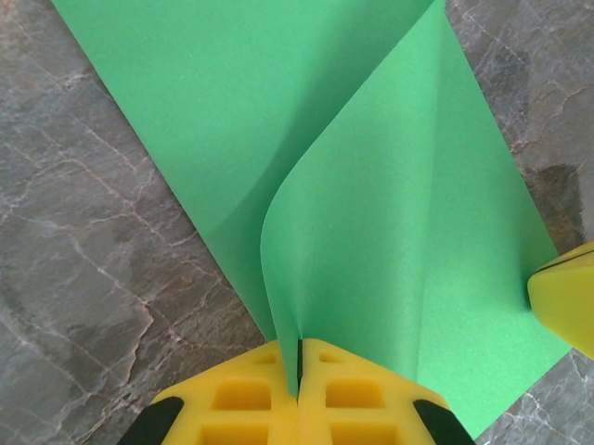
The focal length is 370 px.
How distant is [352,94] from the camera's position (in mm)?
98

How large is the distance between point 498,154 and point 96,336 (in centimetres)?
12.3

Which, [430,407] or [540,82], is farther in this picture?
[540,82]

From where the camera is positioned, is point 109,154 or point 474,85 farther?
point 474,85

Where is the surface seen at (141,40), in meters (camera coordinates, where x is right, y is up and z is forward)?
(-0.035, 0.042, 0.083)

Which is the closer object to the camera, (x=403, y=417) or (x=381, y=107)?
(x=403, y=417)

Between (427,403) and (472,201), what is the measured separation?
0.225ft

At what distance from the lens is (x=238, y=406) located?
0.238 feet

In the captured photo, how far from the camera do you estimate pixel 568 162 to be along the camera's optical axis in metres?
0.122

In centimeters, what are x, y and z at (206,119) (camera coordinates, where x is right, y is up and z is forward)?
(-2.1, 2.5, 8.8)

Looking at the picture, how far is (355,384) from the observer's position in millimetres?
71

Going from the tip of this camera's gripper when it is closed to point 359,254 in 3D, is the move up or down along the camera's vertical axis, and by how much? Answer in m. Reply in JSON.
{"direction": "up", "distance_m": 0.026}

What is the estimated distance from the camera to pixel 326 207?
0.094 m

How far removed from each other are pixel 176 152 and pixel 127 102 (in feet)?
0.051

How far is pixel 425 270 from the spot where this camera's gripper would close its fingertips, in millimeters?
44

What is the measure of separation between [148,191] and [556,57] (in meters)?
0.135

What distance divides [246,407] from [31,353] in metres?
0.050

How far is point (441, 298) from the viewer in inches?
4.19

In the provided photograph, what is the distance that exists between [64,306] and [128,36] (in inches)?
2.48

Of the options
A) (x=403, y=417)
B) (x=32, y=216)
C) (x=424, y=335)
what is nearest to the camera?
(x=403, y=417)

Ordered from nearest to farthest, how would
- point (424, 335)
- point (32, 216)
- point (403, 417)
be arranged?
point (403, 417) → point (32, 216) → point (424, 335)

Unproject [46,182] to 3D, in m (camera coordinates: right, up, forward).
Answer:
(-0.055, 0.009, 0.081)

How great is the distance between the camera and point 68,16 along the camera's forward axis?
0.263 feet

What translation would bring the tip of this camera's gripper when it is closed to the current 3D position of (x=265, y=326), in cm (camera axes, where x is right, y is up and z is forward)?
(-0.8, 0.8, 0.0)

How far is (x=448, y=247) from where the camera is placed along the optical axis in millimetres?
107

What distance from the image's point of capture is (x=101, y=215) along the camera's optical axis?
0.084 m

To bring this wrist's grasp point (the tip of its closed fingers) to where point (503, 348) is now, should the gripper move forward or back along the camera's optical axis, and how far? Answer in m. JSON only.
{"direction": "forward", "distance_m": 0.019}
